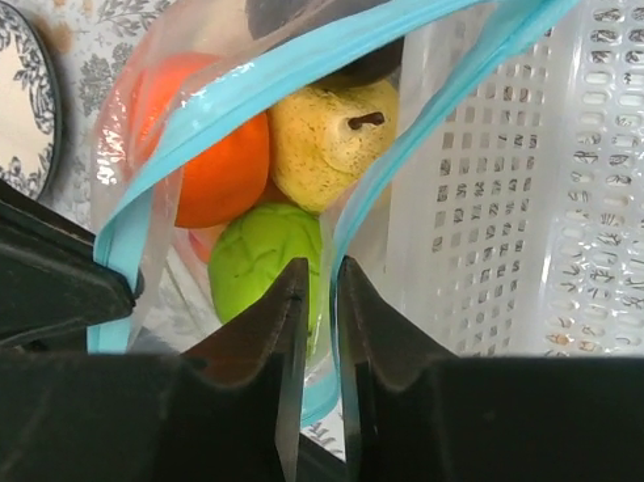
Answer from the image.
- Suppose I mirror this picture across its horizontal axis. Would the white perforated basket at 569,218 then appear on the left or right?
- right
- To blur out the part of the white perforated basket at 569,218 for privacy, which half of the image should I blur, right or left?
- right
